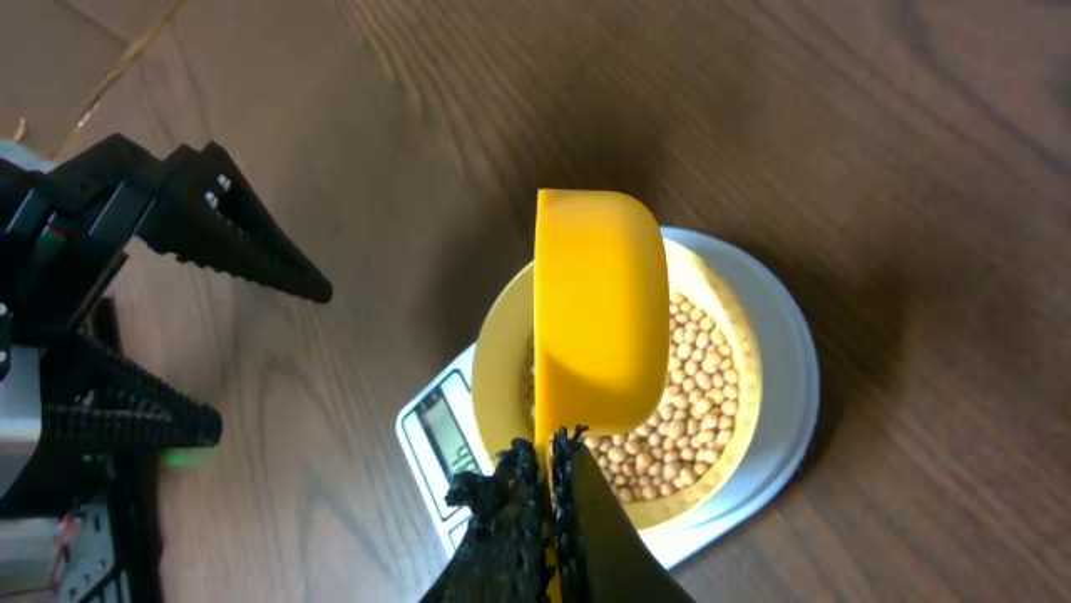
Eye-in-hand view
The depth of the bowl at <504, 344> is 247 mm.
The breadth of the bright yellow scoop at <599, 253> is about 30 mm.
A ruler laid along the bright yellow scoop at <599, 253> would read about 58 mm.
